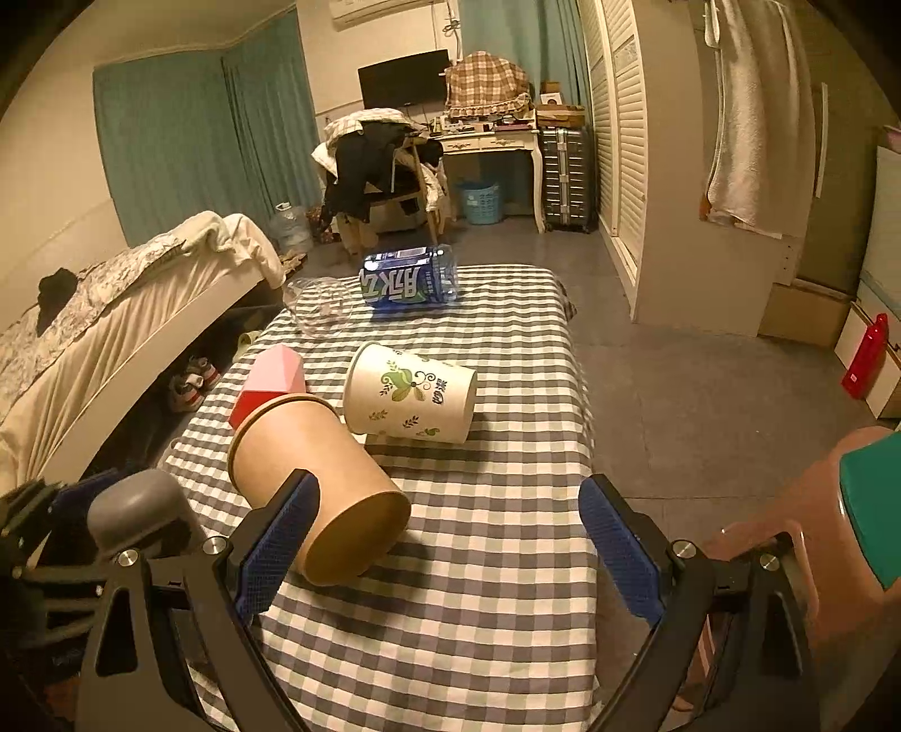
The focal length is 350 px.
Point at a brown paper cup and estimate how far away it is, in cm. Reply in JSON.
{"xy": [295, 431], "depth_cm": 17.4}
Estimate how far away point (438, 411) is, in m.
0.218
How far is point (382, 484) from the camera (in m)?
0.162
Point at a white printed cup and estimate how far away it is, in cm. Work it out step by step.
Location: (395, 392)
Opposite edges: (404, 437), (415, 354)
Size in pixels = √((415 - 404)² + (437 - 354)²) = 84 px
Actual size ≈ 5.6 cm
Distance = focal length · actual size / size in pixels = 350 · 5.6 / 84 = 23.3 cm
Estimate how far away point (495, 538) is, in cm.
19.0
